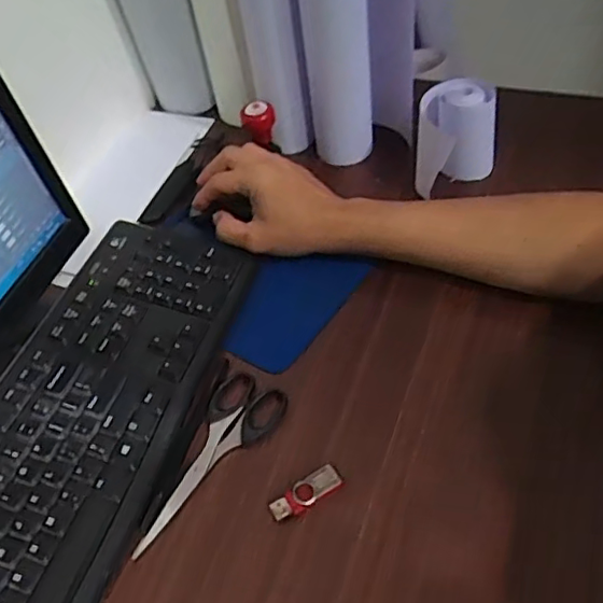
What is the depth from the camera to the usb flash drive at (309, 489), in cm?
44.1
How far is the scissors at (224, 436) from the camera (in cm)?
47.3
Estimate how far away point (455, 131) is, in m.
0.582
